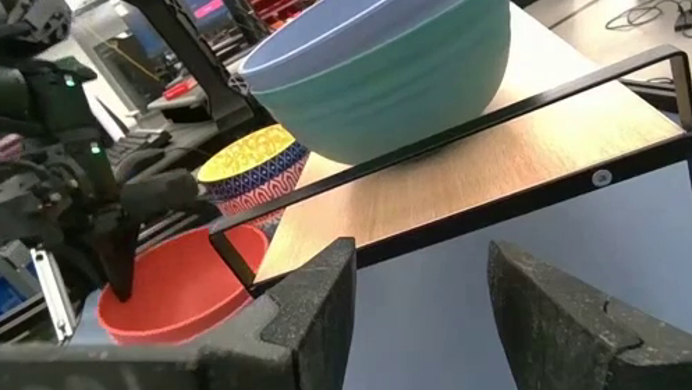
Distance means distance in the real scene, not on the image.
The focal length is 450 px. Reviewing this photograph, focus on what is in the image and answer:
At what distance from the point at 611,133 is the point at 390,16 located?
111 mm

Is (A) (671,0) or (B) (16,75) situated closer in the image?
(B) (16,75)

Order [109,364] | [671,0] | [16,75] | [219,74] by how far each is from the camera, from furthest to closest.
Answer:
[671,0] > [219,74] > [16,75] > [109,364]

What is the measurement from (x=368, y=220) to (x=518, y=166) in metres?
0.079

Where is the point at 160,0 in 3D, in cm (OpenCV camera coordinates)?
(-24.9, -26.3, 61.5)

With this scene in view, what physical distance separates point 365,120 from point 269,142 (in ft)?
1.001

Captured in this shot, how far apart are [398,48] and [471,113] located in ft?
0.185

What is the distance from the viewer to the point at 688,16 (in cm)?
278.7

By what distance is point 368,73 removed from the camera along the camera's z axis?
0.198m

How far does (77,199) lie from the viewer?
0.388m

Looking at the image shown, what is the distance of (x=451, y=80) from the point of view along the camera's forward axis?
0.675ft

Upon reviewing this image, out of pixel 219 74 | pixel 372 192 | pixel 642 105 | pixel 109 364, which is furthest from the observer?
pixel 219 74

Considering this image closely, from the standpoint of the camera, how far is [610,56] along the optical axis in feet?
9.480

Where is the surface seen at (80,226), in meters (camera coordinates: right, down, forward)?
(-0.224, 0.026, 0.398)

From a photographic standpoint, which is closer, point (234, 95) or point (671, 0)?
point (234, 95)

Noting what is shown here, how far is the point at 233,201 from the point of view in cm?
47.3

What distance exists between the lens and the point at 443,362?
326 mm

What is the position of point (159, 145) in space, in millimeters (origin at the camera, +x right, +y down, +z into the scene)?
(-536, -144, 1336)

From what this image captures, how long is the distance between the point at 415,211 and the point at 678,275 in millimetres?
210

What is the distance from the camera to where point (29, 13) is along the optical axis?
1.194ft

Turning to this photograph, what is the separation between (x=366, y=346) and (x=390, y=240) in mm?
197

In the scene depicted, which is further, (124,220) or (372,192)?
(124,220)

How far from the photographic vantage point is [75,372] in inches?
1.44
